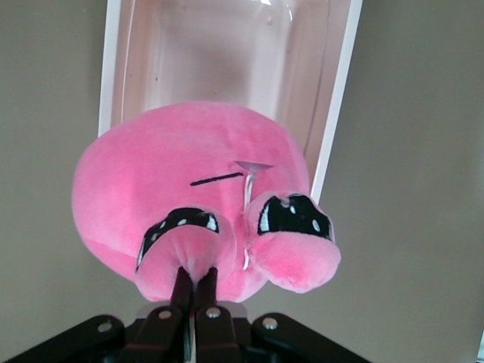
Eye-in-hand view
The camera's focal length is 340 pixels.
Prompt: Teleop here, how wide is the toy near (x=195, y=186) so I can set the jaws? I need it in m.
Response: 0.147

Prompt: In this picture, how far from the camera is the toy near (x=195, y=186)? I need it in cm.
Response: 19.9

